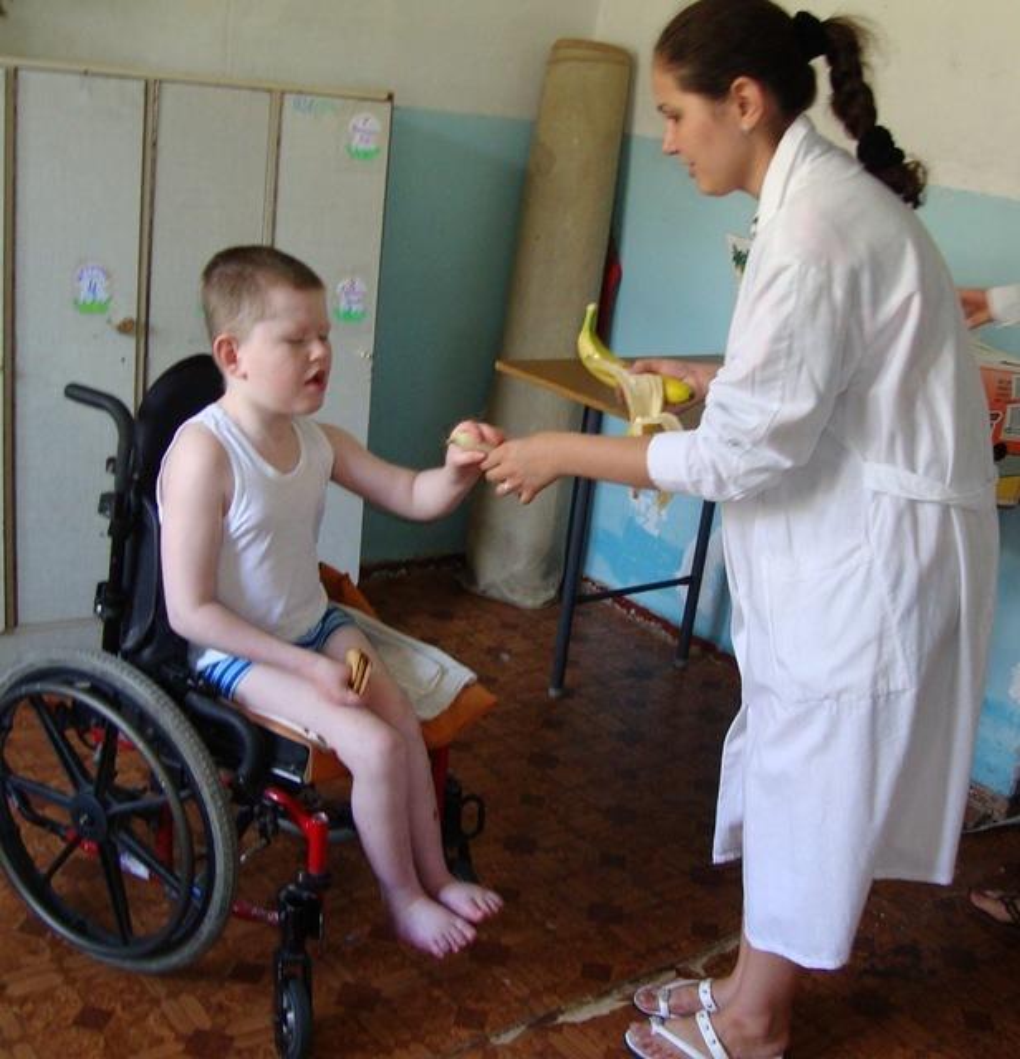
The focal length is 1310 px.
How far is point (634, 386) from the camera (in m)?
2.277
